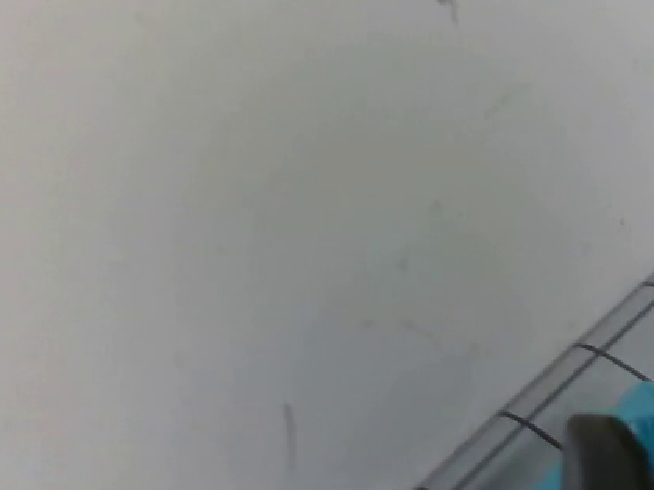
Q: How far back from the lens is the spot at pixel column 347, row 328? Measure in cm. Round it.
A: About 33 centimetres from the camera.
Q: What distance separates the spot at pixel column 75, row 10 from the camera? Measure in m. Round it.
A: Approximately 0.23 metres.
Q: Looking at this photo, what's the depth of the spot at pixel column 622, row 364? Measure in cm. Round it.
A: Somewhere near 40 centimetres.
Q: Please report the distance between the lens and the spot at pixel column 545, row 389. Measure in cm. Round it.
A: About 40 centimetres from the camera.
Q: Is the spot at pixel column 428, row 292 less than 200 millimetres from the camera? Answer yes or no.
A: no
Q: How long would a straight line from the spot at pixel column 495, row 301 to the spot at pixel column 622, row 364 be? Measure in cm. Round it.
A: Estimated: 7 centimetres.
